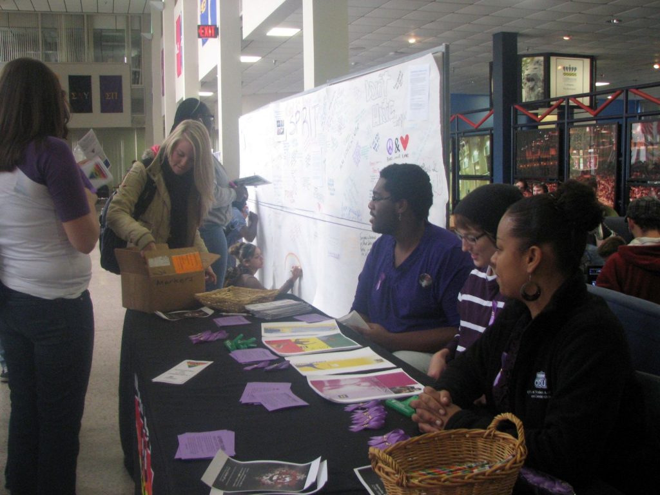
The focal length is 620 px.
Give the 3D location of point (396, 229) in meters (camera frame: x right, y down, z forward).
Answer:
(0.25, -0.07, 2.35)

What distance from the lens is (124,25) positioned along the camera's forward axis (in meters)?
15.2

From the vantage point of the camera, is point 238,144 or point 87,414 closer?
point 87,414

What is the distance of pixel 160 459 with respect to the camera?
117 cm

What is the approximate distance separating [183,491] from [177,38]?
10.4 metres

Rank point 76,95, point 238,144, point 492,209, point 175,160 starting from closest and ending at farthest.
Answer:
point 492,209 < point 175,160 < point 238,144 < point 76,95

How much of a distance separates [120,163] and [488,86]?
31.9 ft

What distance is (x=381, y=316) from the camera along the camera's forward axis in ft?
7.81

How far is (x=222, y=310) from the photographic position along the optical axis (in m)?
2.43

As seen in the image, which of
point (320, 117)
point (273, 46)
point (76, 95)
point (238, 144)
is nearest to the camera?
point (320, 117)

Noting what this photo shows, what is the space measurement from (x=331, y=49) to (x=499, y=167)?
6.14 meters

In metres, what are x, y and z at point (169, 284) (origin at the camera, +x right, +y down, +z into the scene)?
(-0.64, 0.15, 2.46)

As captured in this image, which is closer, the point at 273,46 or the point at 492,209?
the point at 492,209

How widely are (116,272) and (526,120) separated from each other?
9790mm

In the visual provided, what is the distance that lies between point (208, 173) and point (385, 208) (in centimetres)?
93

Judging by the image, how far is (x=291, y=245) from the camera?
4.57 metres

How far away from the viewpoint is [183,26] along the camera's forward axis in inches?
341

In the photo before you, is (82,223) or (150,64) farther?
(150,64)

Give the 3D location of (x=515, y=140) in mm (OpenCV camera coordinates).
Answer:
(2545, -1469, 8422)

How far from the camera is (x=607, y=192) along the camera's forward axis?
7.05m

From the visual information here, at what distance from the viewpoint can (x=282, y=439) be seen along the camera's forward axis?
124 cm

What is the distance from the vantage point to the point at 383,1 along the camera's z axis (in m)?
7.83

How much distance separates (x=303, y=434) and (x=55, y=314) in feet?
3.32
